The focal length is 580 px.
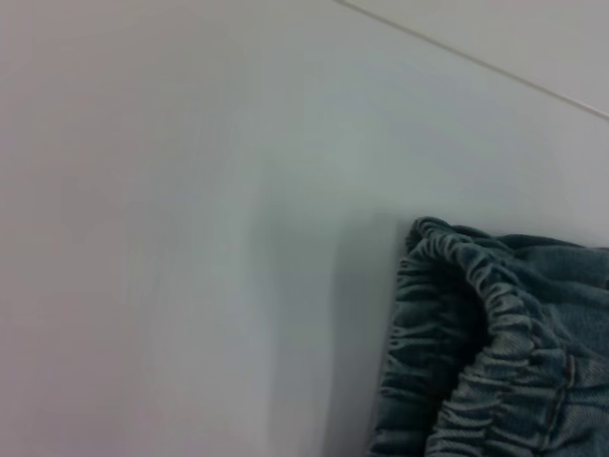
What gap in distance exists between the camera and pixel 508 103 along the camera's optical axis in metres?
0.33

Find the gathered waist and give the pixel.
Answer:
(475, 332)

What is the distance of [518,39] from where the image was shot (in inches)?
14.32

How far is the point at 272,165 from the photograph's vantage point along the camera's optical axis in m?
0.26

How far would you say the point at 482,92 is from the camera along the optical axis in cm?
33.1

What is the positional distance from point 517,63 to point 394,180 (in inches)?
5.31

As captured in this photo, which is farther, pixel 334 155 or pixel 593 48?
pixel 593 48

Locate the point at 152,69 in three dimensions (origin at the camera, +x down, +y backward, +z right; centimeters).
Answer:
(-7.2, -26.1, -6.5)

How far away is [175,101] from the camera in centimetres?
25.9

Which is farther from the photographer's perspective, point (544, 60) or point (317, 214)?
point (544, 60)

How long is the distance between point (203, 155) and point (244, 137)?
0.88 inches

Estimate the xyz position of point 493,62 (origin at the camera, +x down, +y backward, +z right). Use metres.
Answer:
(-0.100, -0.345, 0.115)

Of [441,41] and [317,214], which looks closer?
[317,214]

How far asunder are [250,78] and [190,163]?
0.192 ft

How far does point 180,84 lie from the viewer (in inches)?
10.36

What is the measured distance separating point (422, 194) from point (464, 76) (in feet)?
0.30

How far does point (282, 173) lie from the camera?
262 mm

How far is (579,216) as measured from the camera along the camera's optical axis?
31.5 cm
